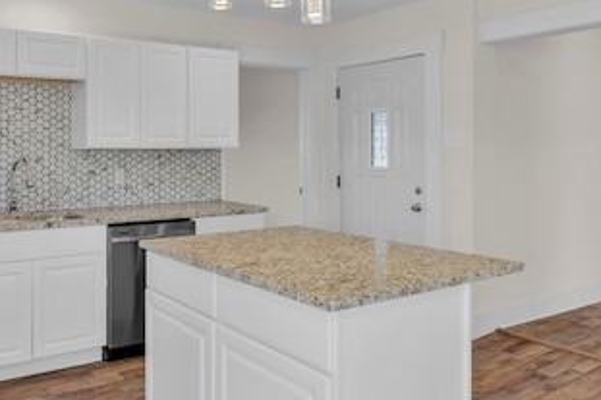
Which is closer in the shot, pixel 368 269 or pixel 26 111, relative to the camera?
pixel 368 269

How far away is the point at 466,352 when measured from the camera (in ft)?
6.84

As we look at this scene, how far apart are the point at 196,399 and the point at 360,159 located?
2.96 m

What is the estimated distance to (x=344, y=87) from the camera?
5.04m

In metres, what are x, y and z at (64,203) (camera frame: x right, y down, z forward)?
(-1.63, 0.03, 3.86)

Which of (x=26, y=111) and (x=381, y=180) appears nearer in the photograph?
(x=26, y=111)

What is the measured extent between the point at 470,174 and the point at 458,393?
228 cm

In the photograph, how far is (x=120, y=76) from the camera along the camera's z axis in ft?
12.2

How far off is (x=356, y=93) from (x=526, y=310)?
2.08 m

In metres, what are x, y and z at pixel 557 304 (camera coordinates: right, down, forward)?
(1.95, 0.79, 4.96)

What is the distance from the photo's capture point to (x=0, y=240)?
10.1 feet

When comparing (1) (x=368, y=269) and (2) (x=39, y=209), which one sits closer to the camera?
(1) (x=368, y=269)

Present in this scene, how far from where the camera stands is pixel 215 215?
3895 mm

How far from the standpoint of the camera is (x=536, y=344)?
165 inches

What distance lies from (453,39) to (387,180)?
1162mm

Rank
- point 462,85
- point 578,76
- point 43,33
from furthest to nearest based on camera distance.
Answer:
point 578,76, point 462,85, point 43,33

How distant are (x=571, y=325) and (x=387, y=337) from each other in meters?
3.35

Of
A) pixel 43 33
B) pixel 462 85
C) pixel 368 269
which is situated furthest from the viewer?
pixel 462 85

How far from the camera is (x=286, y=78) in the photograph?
5293mm

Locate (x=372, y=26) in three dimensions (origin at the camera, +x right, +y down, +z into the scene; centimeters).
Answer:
(55, -139, 473)

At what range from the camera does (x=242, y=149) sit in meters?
5.43

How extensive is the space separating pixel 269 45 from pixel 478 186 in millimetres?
1970

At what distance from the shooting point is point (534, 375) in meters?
3.66
